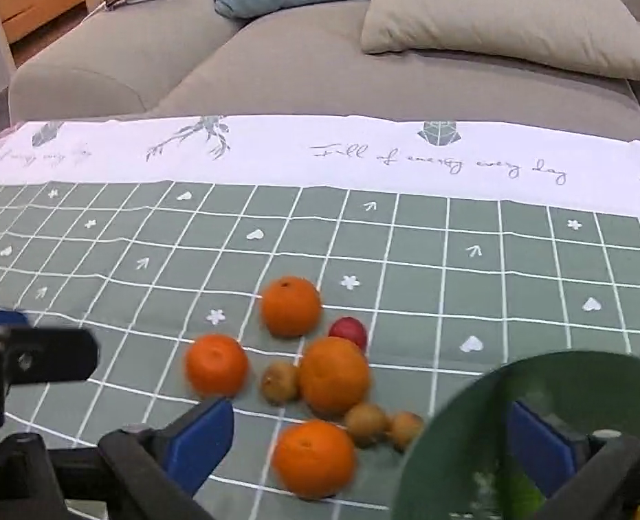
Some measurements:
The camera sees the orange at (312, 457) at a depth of 10 inches.
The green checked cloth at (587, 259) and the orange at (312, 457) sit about 11 inches from each other.
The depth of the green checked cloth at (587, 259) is 16 inches.
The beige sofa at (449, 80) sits 25 inches from the camera.
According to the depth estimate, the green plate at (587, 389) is 9 inches from the camera.
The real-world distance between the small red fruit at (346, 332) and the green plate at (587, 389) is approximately 6 inches.
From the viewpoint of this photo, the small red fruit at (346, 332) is 13 inches away.
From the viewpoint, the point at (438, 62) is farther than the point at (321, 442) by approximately 16 inches.
